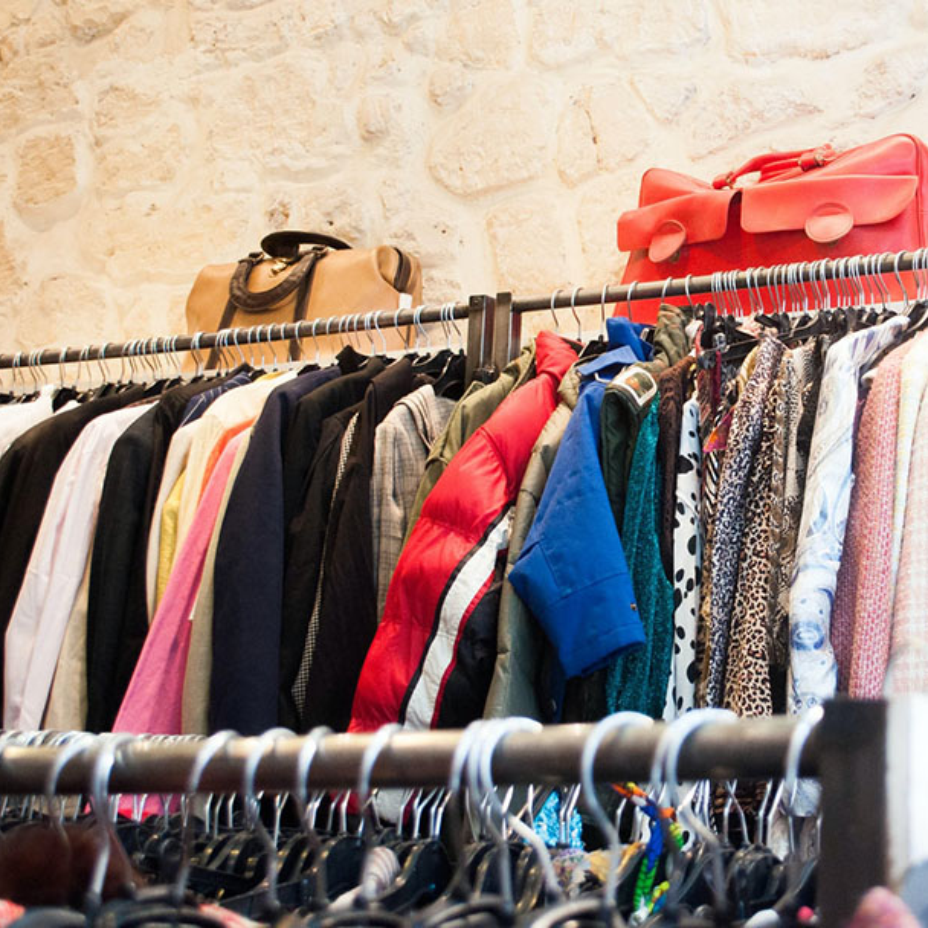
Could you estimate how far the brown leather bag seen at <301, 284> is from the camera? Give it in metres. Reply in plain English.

4.05 m from the camera.

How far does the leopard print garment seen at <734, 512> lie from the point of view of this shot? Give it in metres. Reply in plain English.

It's roughly 3.07 m from the lens.

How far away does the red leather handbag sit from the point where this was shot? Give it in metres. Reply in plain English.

The red leather handbag sits about 3.54 m away.

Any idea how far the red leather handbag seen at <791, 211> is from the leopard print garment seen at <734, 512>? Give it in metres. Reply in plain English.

Somewhere around 0.68 m.

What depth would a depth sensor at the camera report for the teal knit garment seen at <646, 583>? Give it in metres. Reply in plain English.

Close to 3.06 m.

